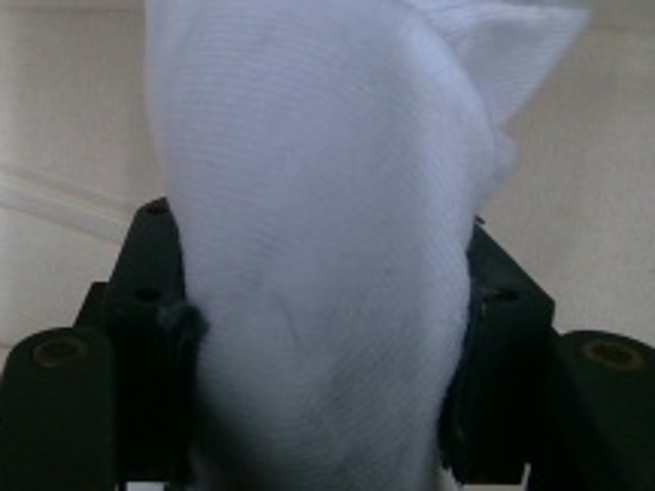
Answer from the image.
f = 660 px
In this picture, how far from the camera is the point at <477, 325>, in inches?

The camera is 3.2 in from the point at <477, 325>.

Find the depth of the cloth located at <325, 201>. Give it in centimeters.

Roughly 7.9 cm.

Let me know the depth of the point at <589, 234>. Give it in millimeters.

Its depth is about 178 mm.

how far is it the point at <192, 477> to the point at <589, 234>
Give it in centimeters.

Straight line: 12.9 cm.

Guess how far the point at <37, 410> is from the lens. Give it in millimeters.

About 60 mm.

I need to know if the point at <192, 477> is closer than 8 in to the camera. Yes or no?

Yes.

